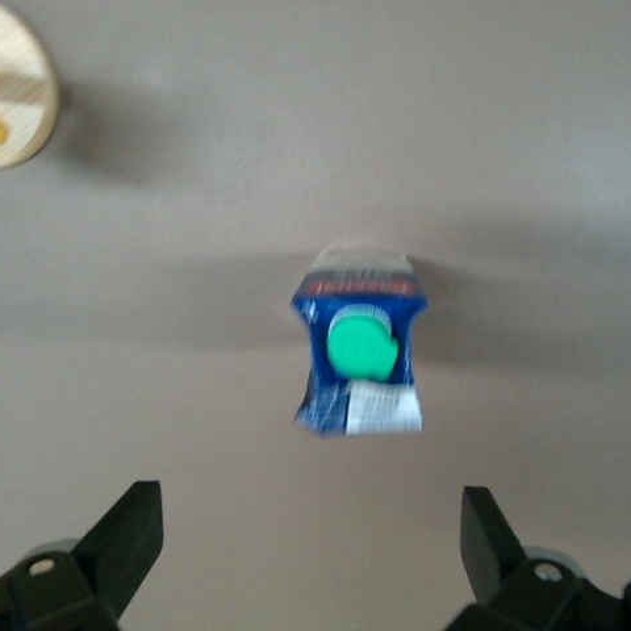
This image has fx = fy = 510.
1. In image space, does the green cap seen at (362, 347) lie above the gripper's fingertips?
Yes.
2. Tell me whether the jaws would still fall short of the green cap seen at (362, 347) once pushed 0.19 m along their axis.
No.
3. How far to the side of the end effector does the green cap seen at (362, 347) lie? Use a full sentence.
To be in line with the green cap seen at (362, 347), the fingertips should slide 19 mm to the right.
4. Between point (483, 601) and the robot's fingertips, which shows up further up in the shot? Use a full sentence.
In the shot, the robot's fingertips appear further up.
